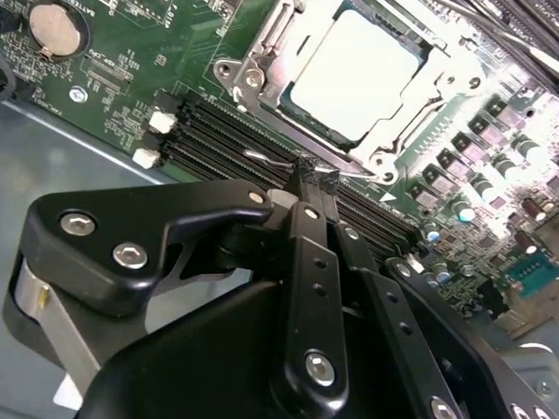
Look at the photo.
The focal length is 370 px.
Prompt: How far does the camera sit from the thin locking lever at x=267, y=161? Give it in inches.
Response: 7.2 in

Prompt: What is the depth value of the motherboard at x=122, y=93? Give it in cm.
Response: 17.0 cm

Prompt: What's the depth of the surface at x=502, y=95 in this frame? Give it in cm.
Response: 16.3 cm

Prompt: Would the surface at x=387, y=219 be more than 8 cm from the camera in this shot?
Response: Yes

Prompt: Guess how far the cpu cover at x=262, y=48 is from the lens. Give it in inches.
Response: 5.9 in

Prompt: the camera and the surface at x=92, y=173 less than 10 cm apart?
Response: No

